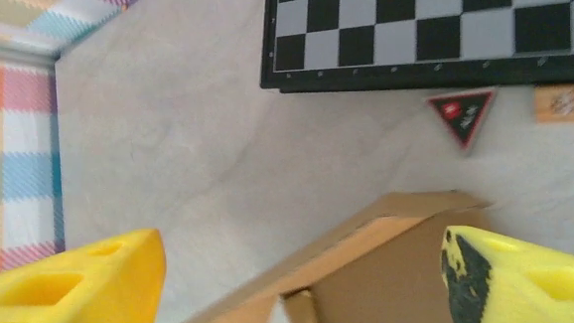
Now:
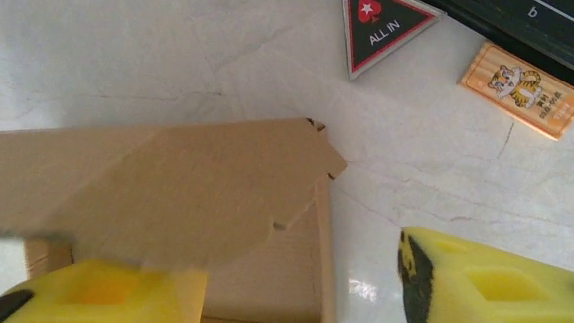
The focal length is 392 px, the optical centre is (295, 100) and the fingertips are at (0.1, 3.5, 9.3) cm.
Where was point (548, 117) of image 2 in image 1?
out of view
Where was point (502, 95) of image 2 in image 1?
[565, 114]
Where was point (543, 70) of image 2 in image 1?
out of view
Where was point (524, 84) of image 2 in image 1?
out of view
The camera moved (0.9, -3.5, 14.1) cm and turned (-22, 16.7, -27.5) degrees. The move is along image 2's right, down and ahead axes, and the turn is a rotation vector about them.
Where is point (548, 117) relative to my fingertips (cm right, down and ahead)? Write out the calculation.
Same point in image 1: out of view, so can't triangulate
Depth ≈ 20.9 cm
Right of the camera ≈ 13.7 cm
Down from the camera ≈ 0.9 cm
Offset = (right, down, depth) − fingertips = (13.7, 0.9, 20.9) − (0.1, 3.5, 9.3) = (13.6, -2.6, 11.6) cm
Would the fingertips close on that exact spot? no
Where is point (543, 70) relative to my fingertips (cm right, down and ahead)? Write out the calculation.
Same point in image 1: out of view, so can't triangulate
Depth ≈ 21.4 cm
Right of the camera ≈ 13.7 cm
Down from the camera ≈ -1.7 cm
Offset = (right, down, depth) − fingertips = (13.7, -1.7, 21.4) − (0.1, 3.5, 9.3) = (13.6, -5.2, 12.1) cm
Would the fingertips close on that exact spot? no
